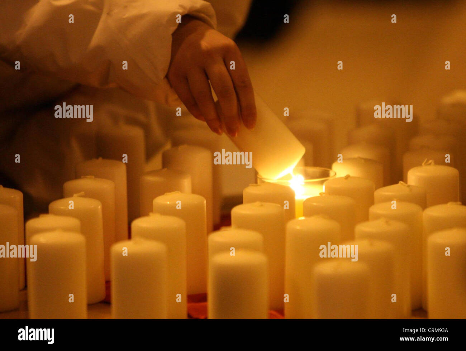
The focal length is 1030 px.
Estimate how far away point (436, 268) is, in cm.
103.7
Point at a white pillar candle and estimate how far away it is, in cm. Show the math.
Location: (272, 241)
Edges: (256, 202), (282, 308)
Size in the image = sqrt((282 - 256)**2 + (308 - 202)**2) = 109 px
Physical size ~ 11.8 cm
Distance from the camera = focal length * physical size / size in the image = 1030 * 11.8 / 109 = 111.5 cm
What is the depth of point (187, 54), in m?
1.25
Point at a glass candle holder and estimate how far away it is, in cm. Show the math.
Location: (303, 183)
Edges: (257, 183), (335, 176)
Size in the image = sqrt((335 - 257)**2 + (183 - 176)**2) = 78 px
Physical size ~ 9.6 cm
Distance from the camera = focal length * physical size / size in the image = 1030 * 9.6 / 78 = 126.8 cm
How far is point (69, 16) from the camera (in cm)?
125.4
